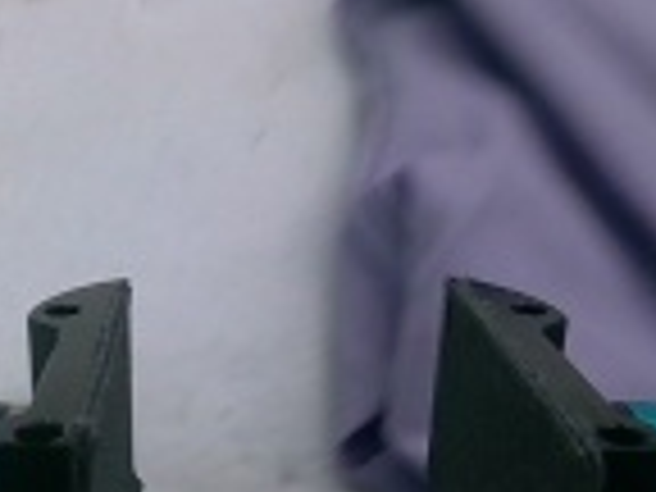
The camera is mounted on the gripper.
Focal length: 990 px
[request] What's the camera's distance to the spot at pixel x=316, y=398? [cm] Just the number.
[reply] 12.9
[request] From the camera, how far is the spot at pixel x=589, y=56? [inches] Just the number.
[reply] 6.6
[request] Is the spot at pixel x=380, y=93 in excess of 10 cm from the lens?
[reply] Yes
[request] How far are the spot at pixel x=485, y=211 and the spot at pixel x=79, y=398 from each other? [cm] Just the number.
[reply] 8.2
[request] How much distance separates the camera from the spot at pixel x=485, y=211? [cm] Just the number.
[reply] 14.5
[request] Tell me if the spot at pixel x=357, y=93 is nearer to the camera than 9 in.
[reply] Yes
